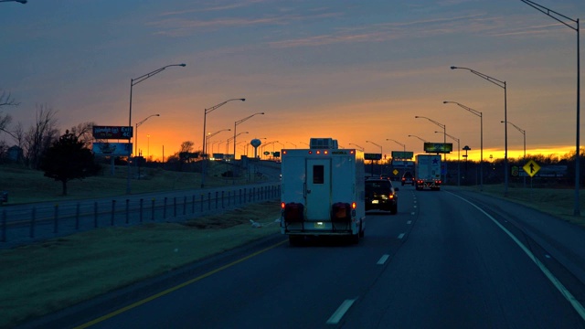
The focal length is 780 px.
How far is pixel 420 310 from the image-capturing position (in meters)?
11.9

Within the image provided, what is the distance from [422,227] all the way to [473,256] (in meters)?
12.2

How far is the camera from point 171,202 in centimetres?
5253

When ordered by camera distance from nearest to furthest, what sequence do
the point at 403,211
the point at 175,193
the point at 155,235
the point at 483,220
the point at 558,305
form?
the point at 558,305
the point at 155,235
the point at 483,220
the point at 403,211
the point at 175,193

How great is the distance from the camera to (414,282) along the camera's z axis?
1525cm

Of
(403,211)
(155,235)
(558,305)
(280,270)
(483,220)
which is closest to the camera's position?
(558,305)

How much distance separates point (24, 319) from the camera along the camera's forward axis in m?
10.9

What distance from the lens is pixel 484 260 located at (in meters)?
19.6

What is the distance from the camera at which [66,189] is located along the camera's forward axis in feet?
248

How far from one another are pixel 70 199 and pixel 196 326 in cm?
5544

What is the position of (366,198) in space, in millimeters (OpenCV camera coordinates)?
(4155, 1912, 43312)

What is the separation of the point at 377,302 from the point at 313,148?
11482 millimetres

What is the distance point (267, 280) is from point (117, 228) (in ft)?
51.2

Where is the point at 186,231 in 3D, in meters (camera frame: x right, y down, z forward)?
(-4.30, 2.72, 31.39)

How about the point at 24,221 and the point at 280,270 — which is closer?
the point at 280,270

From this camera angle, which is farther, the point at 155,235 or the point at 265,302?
the point at 155,235

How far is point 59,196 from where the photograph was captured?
7194 cm

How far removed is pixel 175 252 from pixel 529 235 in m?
14.3

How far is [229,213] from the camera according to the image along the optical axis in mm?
44656

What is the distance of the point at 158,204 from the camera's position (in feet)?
167

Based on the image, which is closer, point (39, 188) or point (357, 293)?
point (357, 293)

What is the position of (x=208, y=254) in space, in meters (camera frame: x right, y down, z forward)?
(-2.21, 2.37, 20.48)

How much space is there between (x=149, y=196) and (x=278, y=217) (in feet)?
89.0
